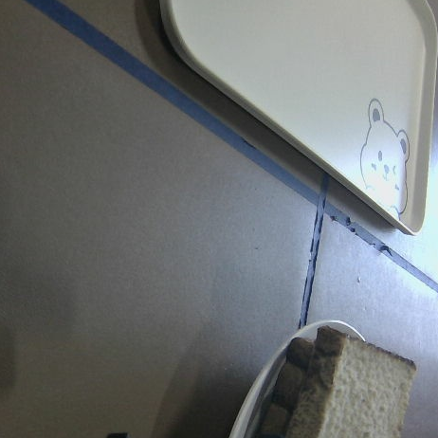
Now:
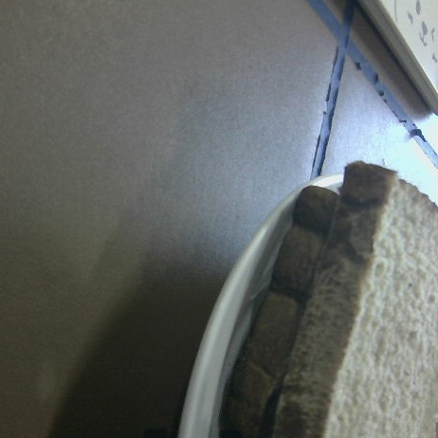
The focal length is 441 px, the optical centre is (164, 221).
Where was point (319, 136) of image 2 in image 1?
[306, 279]
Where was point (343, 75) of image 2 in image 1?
[322, 228]
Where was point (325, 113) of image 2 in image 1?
[310, 260]
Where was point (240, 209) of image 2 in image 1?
[254, 344]
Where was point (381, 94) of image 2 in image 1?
[353, 230]
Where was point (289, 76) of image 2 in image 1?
[283, 244]
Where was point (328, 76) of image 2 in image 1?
[311, 234]
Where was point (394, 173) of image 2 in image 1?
[348, 340]
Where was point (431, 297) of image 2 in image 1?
[381, 407]
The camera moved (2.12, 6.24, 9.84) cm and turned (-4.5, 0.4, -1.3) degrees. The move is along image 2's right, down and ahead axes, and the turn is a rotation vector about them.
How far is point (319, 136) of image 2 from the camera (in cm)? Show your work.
In image 1: (306, 279)
Lens distortion: small
With the camera's turn undone = (306, 279) rotated by (4.5, -0.4, 1.3) degrees = (301, 247)
Shift in y = 247 - 136 = 111 px
Pixels from centre = 247 - 221 = 26 px
Depth = (focal length · move down - pixels from centre · move ahead) / shift = (441 · 6.24 - 26 · 9.84) / 111 = (2751.84 - 255.84) / 111 = 2496 / 111 = 22.5 cm
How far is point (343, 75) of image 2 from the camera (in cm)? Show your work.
In image 1: (322, 228)
Lens distortion: small
With the camera's turn undone = (322, 228) rotated by (4.5, -0.4, 1.3) degrees = (319, 197)
Shift in y = 197 - 75 = 122 px
Pixels from centre = 197 - 221 = -24 px
Depth = (focal length · move down - pixels from centre · move ahead) / shift = (441 · 6.24 - (-24) · 9.84) / 122 = (2751.84 - (-236.16)) / 122 = 2988 / 122 = 24.5 cm
